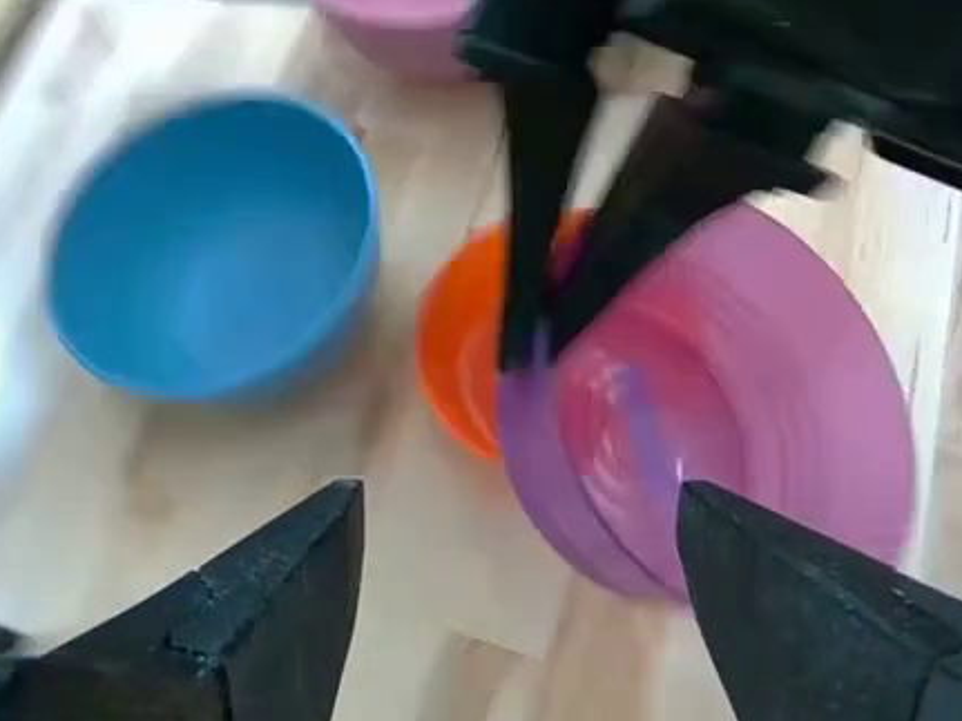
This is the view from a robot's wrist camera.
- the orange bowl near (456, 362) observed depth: 33.4 cm
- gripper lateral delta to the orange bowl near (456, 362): left: 1.1 cm
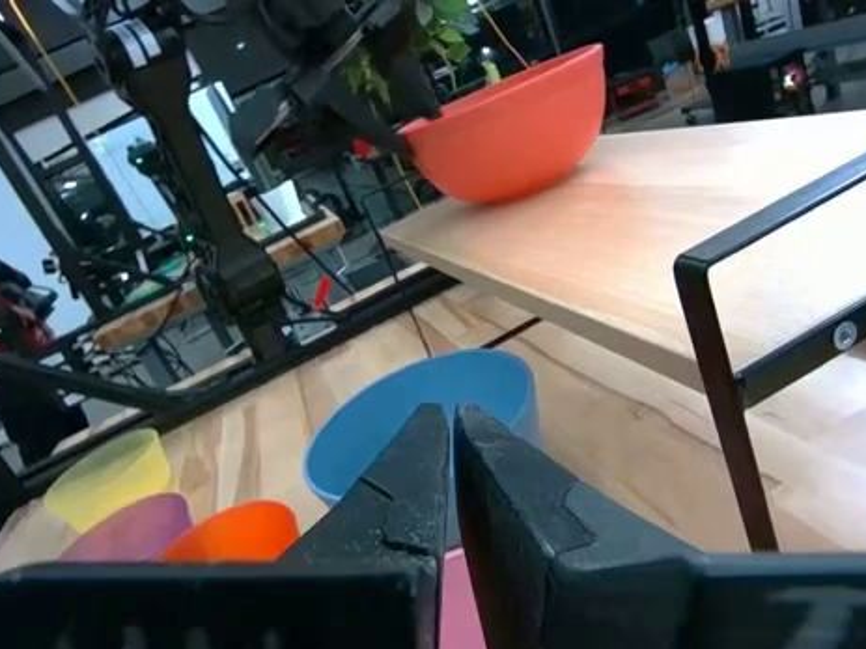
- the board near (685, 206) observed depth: 27.0 cm
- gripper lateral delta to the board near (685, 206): right: 11.7 cm
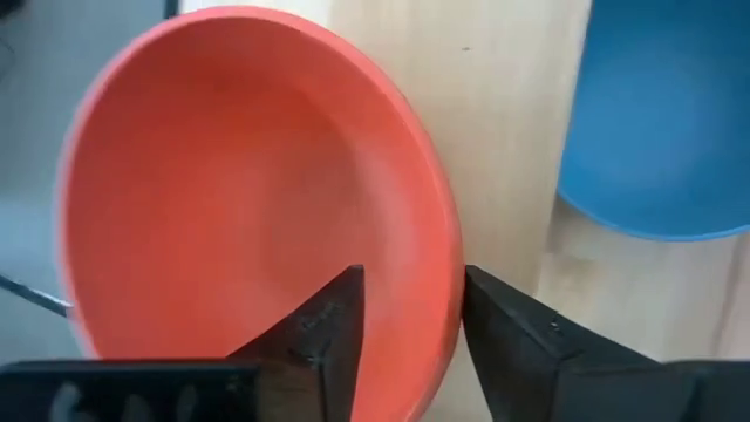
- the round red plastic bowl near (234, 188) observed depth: 17.4 cm
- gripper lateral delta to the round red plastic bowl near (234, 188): left: 7.6 cm
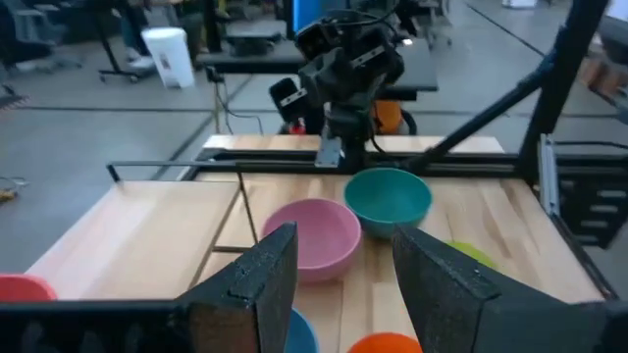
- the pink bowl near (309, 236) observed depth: 53.9 cm
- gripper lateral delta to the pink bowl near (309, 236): left: 2.4 cm
